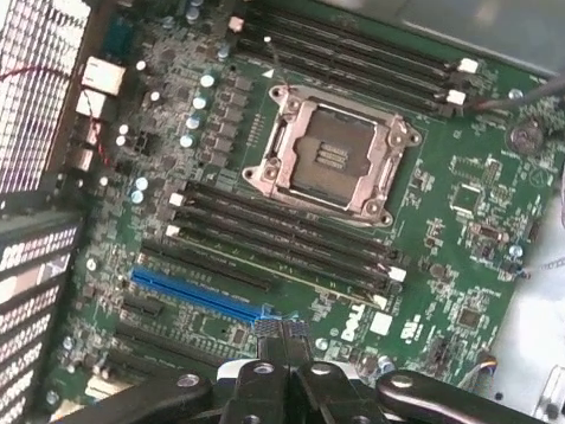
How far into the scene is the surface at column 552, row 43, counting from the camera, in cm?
26.5
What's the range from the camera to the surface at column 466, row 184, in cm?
31.8
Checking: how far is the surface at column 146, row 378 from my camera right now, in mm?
323
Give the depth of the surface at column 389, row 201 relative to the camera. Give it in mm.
318
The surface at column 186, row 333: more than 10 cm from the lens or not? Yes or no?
Yes.
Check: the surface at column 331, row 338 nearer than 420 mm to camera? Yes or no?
Yes.
